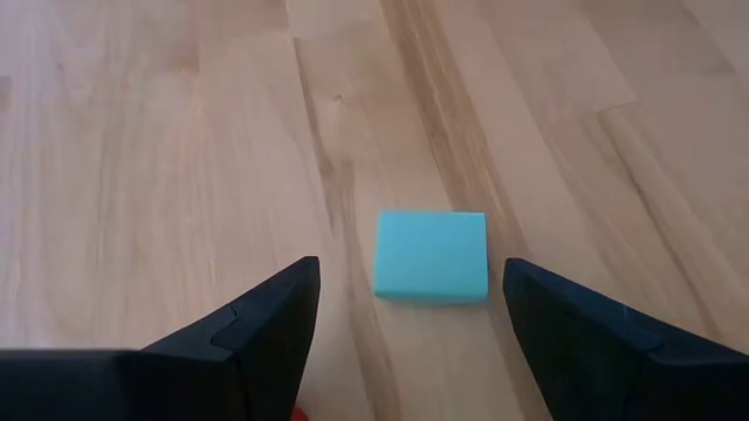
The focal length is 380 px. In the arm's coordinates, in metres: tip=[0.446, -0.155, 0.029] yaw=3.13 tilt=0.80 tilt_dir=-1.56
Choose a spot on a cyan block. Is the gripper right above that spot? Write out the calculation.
Cyan block: at (432, 254)
Going straight down, the gripper lands at: (411, 290)
Error right in the image ~ 0.008 m
Error up in the image ~ 0.012 m
Image right, in the arm's axes = (cos(yaw), sin(yaw)) = (cos(3.13), sin(3.13)) = (-1.000, 0.012)
Image up, in the arm's axes = (-sin(yaw), cos(yaw)) = (-0.012, -1.000)
Move = error right * image right + error up * image up = 0.008 * (-1.000, 0.012) + 0.012 * (-0.012, -1.000) = (-0.008, -0.012) m
New position = tip + move = (0.446, -0.155) + (-0.008, -0.012) = (0.438, -0.167) m
Distance to move = sqrt((-0.008)**2 + (-0.012)**2) = 0.014 m
Lined up (within 0.02 m)? 0.014 < 0.02, so yes
